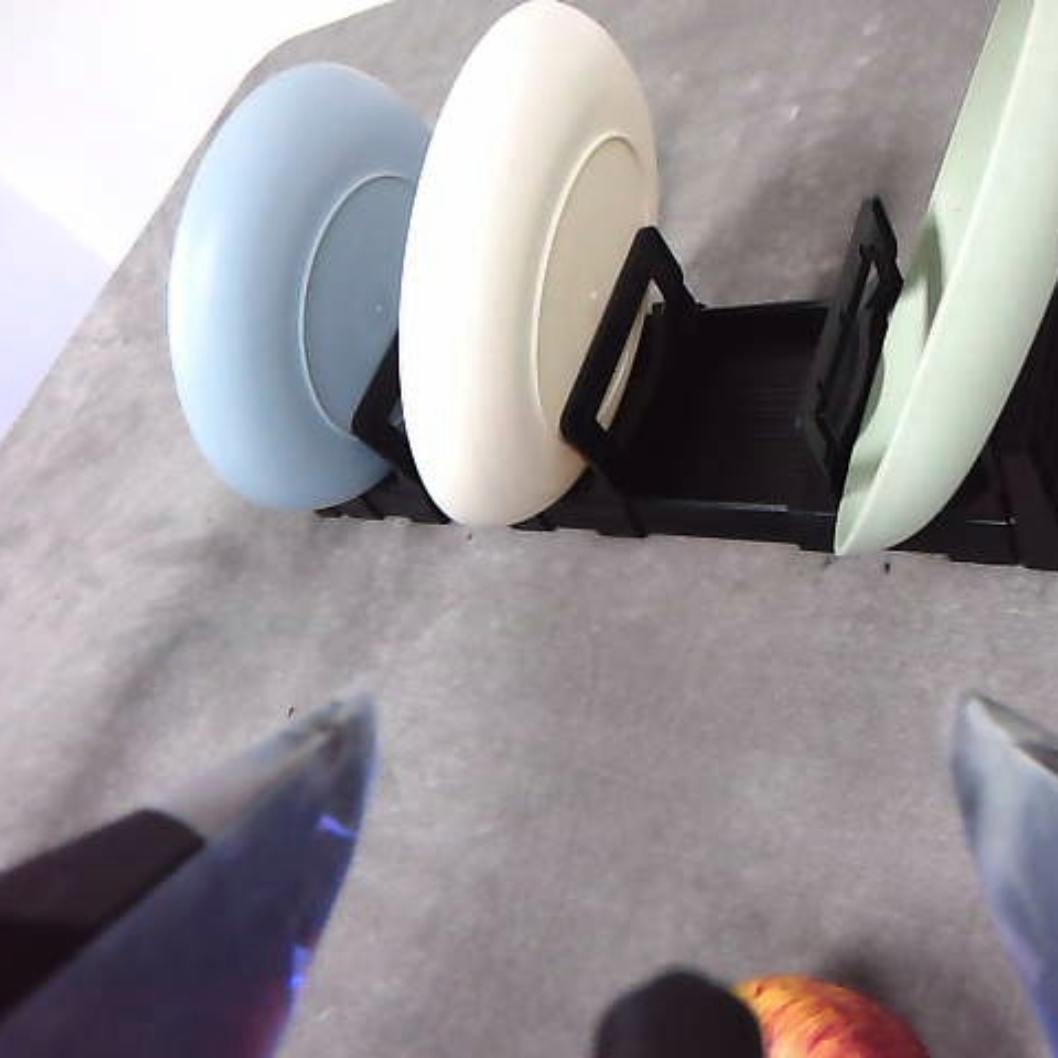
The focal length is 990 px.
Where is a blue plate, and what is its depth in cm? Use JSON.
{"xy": [274, 287], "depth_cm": 39.4}
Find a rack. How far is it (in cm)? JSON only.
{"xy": [737, 419], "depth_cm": 44.0}
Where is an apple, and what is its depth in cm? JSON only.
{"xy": [834, 1019], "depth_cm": 24.9}
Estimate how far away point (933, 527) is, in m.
0.346
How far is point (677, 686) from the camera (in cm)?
39.1
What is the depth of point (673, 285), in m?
0.446
